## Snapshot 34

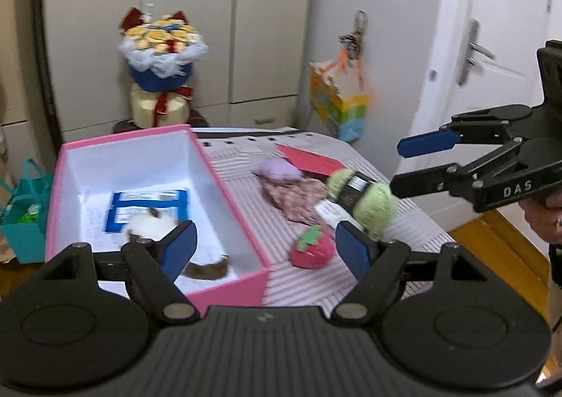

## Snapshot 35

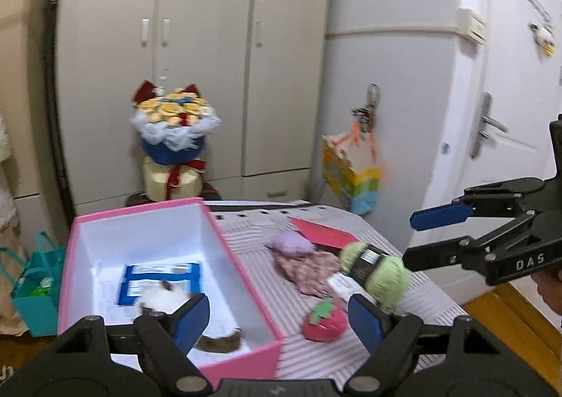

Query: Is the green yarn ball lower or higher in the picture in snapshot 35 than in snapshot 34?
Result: lower
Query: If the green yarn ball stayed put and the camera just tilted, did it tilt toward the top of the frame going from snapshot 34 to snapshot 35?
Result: yes
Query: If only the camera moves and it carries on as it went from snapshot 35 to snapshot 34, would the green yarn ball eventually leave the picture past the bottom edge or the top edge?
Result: the top edge
